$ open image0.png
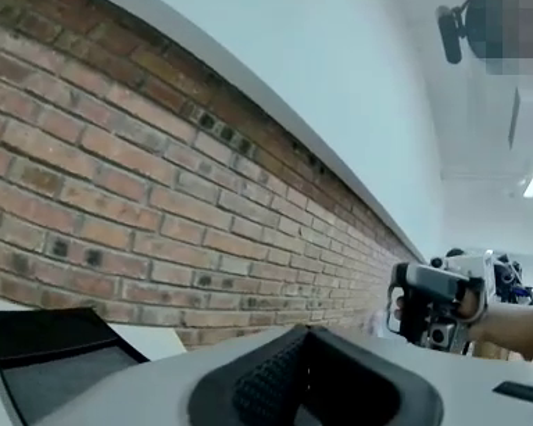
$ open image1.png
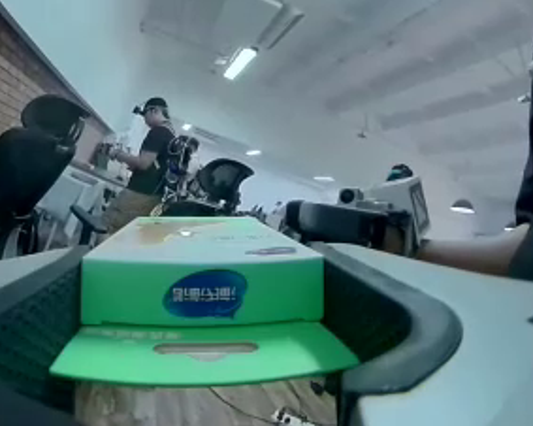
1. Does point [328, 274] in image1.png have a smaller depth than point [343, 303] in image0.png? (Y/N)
Y
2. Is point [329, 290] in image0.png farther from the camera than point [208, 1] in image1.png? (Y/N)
N
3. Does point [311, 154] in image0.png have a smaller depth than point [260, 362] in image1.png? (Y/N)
N
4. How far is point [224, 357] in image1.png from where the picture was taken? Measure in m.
0.091m
